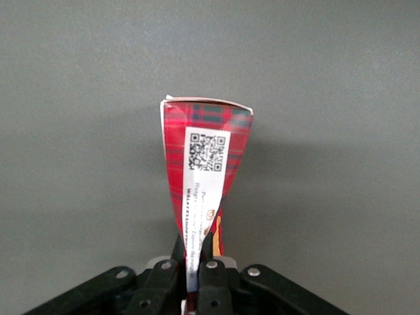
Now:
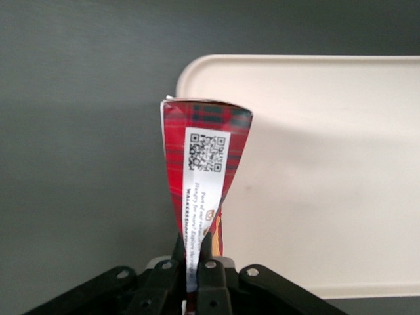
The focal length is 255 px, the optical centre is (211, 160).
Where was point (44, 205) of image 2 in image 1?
[340, 189]
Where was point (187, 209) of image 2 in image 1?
moved
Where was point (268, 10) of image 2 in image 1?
out of view
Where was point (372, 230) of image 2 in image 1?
out of view
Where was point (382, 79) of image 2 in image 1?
out of view
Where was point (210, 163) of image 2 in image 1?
moved
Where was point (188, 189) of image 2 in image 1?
moved
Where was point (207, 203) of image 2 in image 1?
moved
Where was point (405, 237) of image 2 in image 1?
out of view
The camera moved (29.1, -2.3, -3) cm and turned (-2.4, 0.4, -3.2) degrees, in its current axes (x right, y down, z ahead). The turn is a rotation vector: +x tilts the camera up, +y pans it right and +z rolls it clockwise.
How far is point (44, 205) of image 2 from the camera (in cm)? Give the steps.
In image 1: (340, 189)
Lens distortion: small
Corrected for the turn = (340, 189) rotated by (2.4, -0.4, 3.2) degrees = (336, 185)
Shift in x = 336 - 44 = 292 px
Pixels from centre = 336 - 211 = 125 px
Depth = (focal length · move right - pixels from centre · move ahead) / shift = (255 · 29.1 - 125 · (-3)) / 292 = (7420.5 - (-375)) / 292 = 7795.5 / 292 = 26.7 cm
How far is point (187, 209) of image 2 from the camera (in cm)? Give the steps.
In image 1: it moved, so can't triangulate
Estimated depth ≈ 11.9 cm
